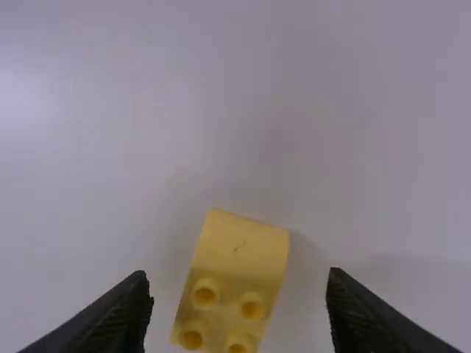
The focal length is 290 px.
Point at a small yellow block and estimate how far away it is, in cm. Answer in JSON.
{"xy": [236, 273], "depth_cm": 9.2}
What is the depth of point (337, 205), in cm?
11.0
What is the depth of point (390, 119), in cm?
10.5
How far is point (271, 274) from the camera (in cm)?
9.3
